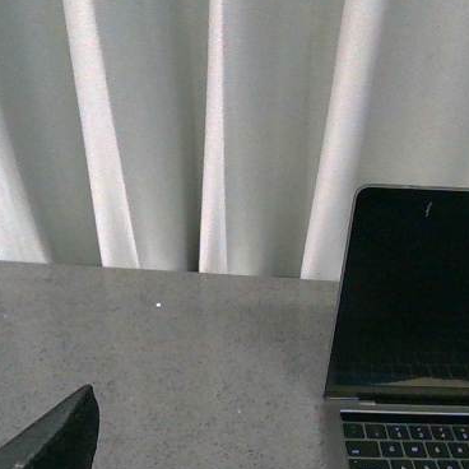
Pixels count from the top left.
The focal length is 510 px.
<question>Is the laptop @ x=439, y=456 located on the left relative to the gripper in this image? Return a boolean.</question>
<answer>false</answer>
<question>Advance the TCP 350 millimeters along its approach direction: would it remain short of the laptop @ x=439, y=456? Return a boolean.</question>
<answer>false</answer>
